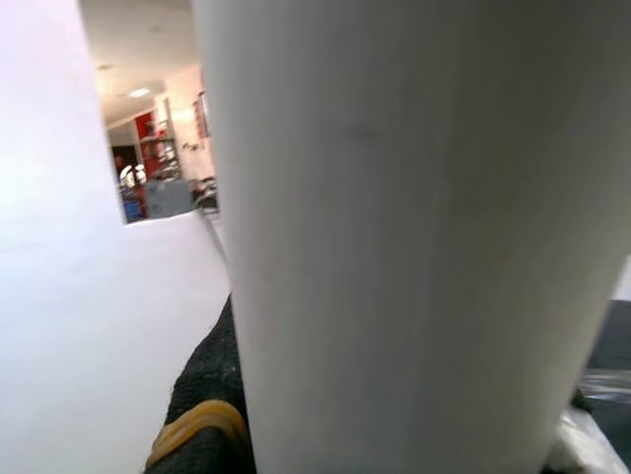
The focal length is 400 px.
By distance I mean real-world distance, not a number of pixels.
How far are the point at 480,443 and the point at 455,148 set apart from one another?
42 millimetres

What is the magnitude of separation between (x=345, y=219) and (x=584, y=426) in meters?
0.052

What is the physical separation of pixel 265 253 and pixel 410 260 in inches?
0.72

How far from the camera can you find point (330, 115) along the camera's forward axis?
42 mm

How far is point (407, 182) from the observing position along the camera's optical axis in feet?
0.137

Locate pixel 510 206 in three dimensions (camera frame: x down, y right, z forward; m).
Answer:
(-0.003, 0.021, 0.042)

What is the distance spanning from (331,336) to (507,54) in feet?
0.120

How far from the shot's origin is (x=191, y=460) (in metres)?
0.058

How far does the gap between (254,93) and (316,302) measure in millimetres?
26

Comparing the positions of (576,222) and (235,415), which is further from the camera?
(235,415)

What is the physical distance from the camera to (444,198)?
1.64 inches

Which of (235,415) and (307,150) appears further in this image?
(235,415)

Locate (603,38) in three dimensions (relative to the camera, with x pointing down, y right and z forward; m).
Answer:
(-0.019, 0.027, 0.037)

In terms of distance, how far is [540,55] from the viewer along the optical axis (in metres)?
0.037

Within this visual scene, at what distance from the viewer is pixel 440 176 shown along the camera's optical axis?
4.1cm

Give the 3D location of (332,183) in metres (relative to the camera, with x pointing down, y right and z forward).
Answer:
(-0.006, 0.002, 0.044)

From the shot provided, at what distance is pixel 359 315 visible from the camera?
48mm

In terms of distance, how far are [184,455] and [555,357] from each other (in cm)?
5.4

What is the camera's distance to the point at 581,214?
0.044 m

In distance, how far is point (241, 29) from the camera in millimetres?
45

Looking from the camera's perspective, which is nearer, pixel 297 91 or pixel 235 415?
pixel 297 91
